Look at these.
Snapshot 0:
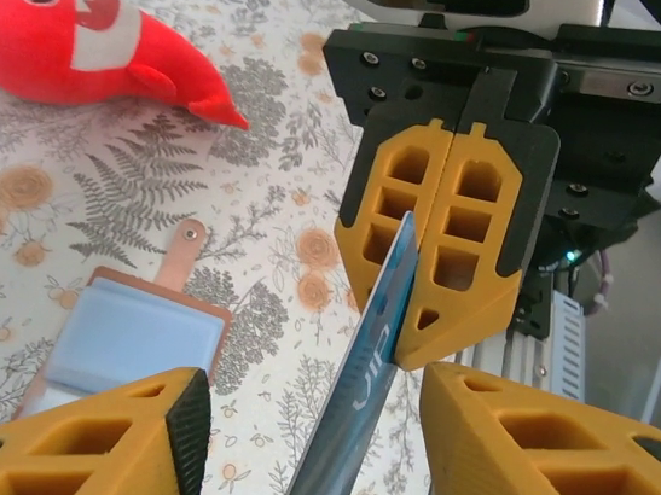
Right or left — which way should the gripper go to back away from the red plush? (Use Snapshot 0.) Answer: right
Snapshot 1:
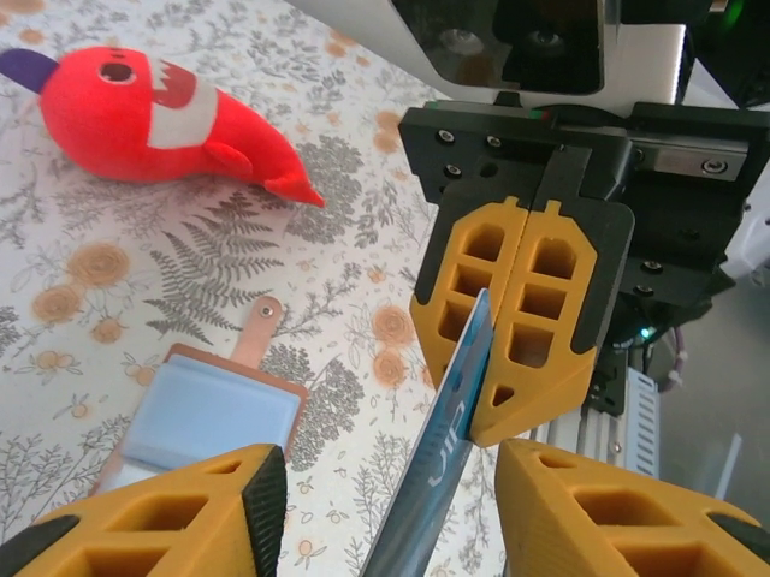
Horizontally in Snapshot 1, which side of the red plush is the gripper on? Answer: right
